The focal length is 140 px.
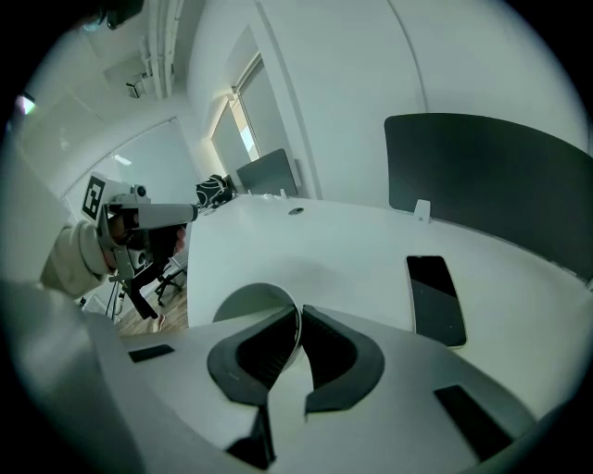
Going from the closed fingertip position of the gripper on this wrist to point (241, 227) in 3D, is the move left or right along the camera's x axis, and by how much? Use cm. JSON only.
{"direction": "left", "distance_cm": 26.2}

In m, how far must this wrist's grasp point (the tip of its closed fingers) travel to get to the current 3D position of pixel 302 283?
0.172

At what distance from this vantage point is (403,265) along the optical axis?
0.747ft

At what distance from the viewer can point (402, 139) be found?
22.7 centimetres

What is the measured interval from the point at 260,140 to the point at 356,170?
970mm

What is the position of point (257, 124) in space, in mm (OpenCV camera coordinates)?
(-344, -934, 932)

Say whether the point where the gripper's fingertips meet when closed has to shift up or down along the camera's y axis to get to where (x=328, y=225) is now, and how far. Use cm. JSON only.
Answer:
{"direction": "up", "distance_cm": 9.4}

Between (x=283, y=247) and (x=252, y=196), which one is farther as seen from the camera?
(x=252, y=196)

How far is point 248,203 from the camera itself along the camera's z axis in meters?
0.960

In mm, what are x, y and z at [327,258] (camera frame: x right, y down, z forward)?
(63, 44, 308)

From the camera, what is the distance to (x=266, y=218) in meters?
0.608

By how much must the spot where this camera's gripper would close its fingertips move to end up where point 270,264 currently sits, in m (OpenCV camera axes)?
(-0.068, 0.012, 0.247)

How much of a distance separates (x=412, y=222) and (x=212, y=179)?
185.6 centimetres

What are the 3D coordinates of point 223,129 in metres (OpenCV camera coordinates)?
(-0.893, -1.300, 1.290)

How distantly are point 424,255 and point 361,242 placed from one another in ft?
0.456

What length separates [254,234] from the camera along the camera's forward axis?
51.8 centimetres

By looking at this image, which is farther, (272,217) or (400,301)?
(272,217)

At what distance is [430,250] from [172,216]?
445 mm

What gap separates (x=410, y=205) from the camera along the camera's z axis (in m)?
0.301

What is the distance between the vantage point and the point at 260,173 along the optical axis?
0.810 metres

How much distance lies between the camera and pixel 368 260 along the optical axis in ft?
0.877

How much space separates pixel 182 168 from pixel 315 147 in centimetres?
241.9

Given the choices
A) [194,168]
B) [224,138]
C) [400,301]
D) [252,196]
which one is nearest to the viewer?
[400,301]

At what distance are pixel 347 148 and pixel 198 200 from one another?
249.9 cm

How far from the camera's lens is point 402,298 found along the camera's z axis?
0.184 metres

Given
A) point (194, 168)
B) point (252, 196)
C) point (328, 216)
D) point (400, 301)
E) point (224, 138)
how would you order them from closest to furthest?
point (400, 301) → point (328, 216) → point (252, 196) → point (224, 138) → point (194, 168)

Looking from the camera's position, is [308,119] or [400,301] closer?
[400,301]
